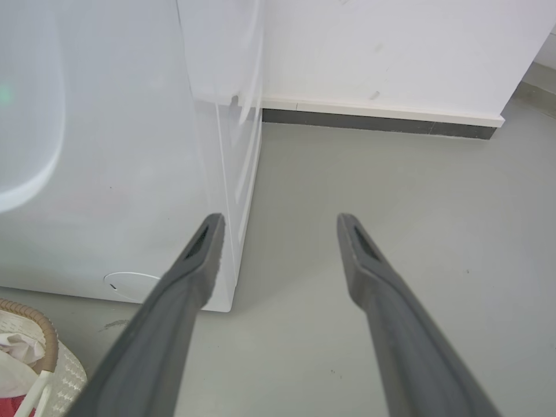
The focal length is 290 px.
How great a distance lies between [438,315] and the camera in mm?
485

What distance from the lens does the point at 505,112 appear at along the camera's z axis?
0.96m

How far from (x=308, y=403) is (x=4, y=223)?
1.432 ft

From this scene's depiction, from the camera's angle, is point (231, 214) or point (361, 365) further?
point (361, 365)

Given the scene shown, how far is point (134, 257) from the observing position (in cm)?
33.2

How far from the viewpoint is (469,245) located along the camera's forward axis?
0.59m

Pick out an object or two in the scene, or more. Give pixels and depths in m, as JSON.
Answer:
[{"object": "basket", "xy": [50, 346], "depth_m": 0.283}, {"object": "dark skirting", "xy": [370, 121], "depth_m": 0.836}]

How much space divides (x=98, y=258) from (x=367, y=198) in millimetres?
545

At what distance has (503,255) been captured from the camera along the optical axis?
1.877ft

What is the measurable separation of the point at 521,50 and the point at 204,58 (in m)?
0.85

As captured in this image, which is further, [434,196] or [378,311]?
[434,196]

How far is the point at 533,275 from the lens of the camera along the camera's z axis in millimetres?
542

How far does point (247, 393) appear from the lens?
1.312ft

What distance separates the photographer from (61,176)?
23.3cm

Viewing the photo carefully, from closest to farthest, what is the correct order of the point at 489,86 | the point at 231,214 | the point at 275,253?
the point at 231,214, the point at 275,253, the point at 489,86

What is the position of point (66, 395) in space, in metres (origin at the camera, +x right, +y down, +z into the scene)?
(-0.235, 0.209, 0.305)

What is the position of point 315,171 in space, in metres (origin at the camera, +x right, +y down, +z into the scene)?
(0.095, -0.097, 0.730)

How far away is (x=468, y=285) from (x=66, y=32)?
64.8cm
